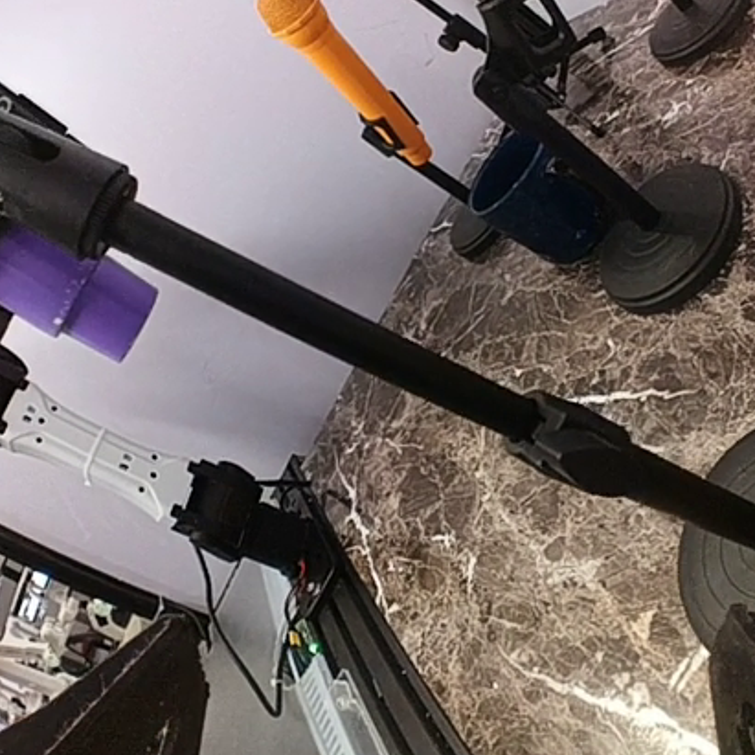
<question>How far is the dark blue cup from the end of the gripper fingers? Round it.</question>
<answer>38 centimeters away.</answer>
